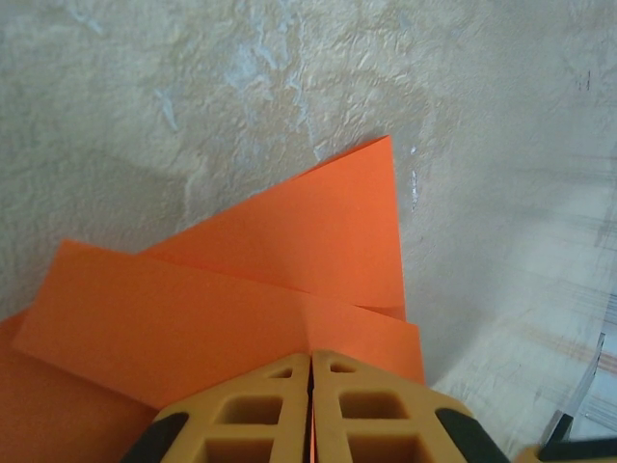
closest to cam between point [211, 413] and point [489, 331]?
That would be point [211, 413].
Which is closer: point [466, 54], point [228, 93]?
Point [228, 93] is closer.
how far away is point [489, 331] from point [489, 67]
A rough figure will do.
My estimate is 13 centimetres.
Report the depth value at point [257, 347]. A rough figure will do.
Maybe 8 centimetres.
